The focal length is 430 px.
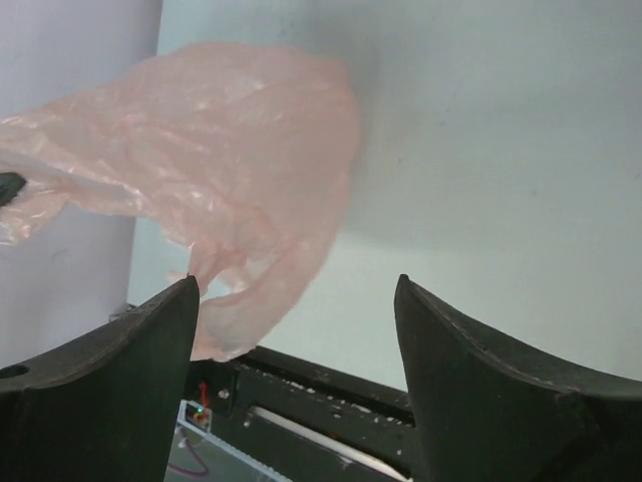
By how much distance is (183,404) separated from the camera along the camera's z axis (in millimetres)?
683

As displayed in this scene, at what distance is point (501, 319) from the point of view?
15.94 inches

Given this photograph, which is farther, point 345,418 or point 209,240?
point 345,418

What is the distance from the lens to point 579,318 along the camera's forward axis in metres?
0.367

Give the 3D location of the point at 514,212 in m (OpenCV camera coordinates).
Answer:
(0.177, -0.026, 0.406)

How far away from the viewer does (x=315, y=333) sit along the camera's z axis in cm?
53.6

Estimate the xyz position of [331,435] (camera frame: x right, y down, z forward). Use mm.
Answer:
(12, 227, 505)

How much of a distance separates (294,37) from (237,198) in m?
0.341

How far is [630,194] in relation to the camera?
0.353 metres

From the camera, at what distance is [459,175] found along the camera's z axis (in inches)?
17.40

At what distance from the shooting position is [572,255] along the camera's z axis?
0.374 m

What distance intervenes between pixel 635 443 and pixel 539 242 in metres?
0.376

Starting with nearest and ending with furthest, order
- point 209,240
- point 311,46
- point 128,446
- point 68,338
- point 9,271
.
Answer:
1. point 128,446
2. point 209,240
3. point 311,46
4. point 9,271
5. point 68,338

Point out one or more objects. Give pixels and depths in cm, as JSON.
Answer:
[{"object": "bag", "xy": [201, 161], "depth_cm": 38.0}]

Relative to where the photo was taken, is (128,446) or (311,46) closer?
(128,446)

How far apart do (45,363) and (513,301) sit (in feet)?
1.295

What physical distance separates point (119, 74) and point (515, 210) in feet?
2.649

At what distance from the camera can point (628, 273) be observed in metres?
0.349
